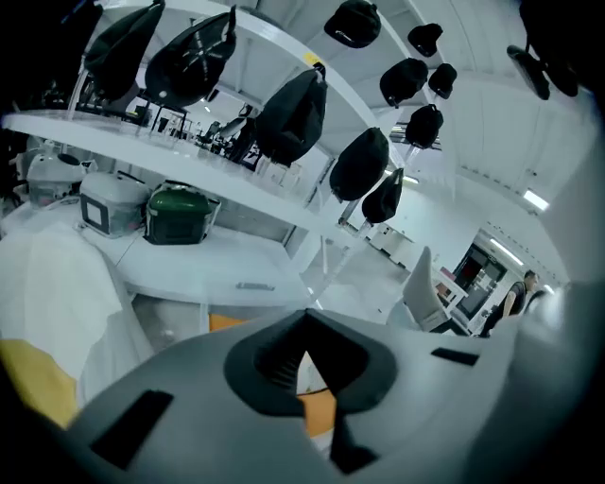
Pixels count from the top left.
**Which is closer to the camera if you compare the surface at (293, 252) and the surface at (239, 181)?**
The surface at (239, 181).

**I'd like the distance from the camera to the surface at (324, 199).**
Around 1.011m.

**Who's farther from the camera here, the surface at (257, 297) or the surface at (285, 242)?**
The surface at (285, 242).

**Find the distance between the surface at (245, 302) and the camera.**
Around 0.570m.

**Distance of the surface at (285, 242) relative to the surface at (245, 302)?**
Around 0.704m.

**distance from camera to the surface at (385, 200)?**
Around 0.546m.

